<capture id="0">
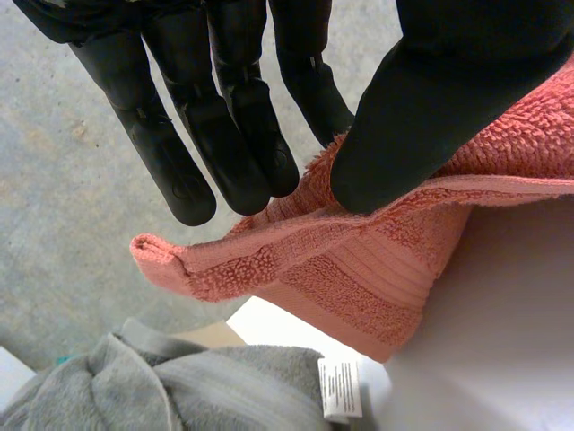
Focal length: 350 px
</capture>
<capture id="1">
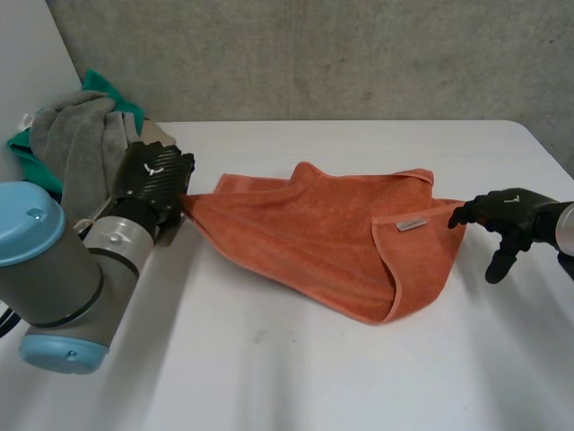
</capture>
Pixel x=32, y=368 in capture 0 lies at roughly 57.2cm from the camera.
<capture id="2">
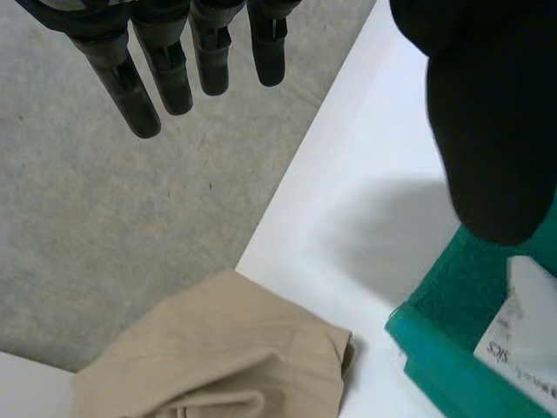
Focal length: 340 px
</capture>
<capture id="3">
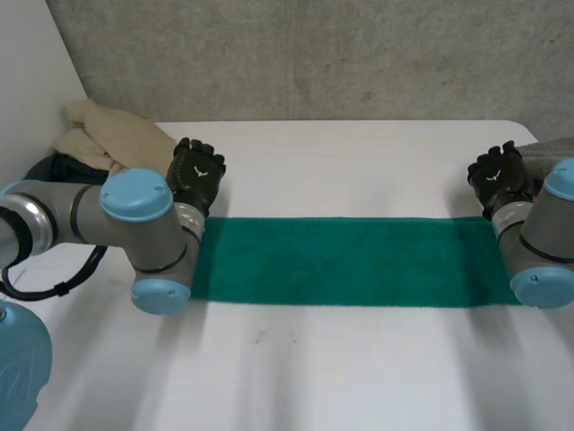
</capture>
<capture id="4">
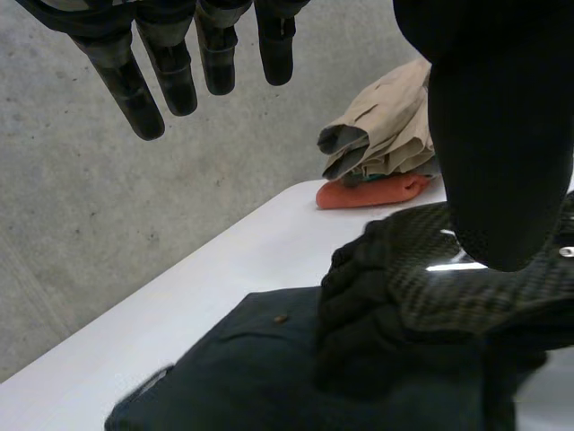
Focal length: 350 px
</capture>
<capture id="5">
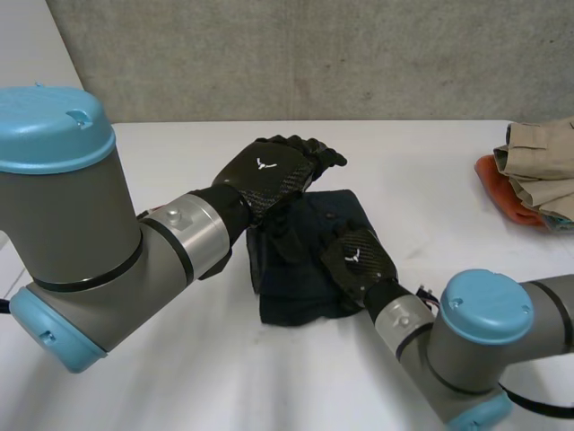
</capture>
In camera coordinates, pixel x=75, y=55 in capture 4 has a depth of 61.8cm.
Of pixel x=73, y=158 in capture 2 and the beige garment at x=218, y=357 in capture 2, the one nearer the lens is the beige garment at x=218, y=357 in capture 2.
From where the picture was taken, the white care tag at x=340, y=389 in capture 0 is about 24.7cm away.
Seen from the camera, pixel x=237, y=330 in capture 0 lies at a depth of 57.1cm.
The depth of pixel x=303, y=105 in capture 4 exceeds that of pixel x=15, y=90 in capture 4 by 50.8cm.
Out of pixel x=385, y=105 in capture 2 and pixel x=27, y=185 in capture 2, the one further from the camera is pixel x=27, y=185 in capture 2.
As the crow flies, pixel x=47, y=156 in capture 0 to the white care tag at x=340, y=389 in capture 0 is 57.5cm.
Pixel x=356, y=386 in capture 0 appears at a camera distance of 24.5cm.
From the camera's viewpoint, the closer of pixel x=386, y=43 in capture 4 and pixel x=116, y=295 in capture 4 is pixel x=116, y=295 in capture 4.
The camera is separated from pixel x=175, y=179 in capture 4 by 75.2cm.
